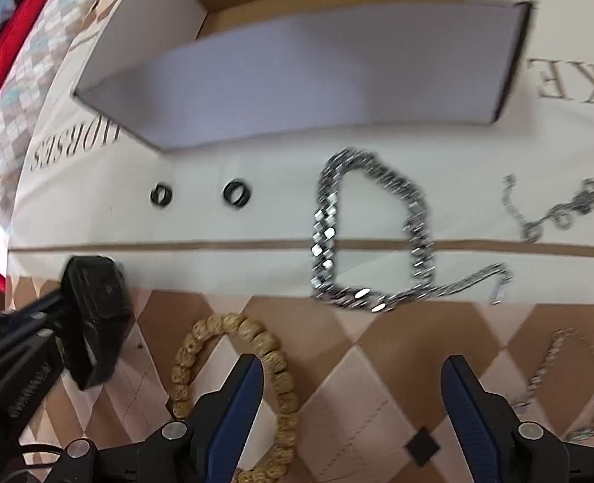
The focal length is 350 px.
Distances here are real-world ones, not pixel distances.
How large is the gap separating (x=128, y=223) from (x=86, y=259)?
0.034 metres

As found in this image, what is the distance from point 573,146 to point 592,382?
10.5 cm

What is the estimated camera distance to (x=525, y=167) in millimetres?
124

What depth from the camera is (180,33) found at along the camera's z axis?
0.189 m

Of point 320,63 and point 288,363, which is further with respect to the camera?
point 288,363

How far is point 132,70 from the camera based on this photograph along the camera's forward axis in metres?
0.115

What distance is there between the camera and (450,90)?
0.117 m

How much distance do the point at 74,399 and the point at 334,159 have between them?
225 mm

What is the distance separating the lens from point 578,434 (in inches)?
3.68

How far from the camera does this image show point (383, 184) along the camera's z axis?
14.3 cm

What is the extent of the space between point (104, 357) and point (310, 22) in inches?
7.00

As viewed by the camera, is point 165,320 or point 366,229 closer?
point 366,229

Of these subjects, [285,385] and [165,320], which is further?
[165,320]

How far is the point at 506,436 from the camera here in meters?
0.061

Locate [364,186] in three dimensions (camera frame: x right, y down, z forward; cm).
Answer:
(2.8, -2.4, 14.6)

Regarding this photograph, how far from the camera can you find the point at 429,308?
0.128 m

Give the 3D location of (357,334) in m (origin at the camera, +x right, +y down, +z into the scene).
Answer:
(0.024, 0.037, 0.135)
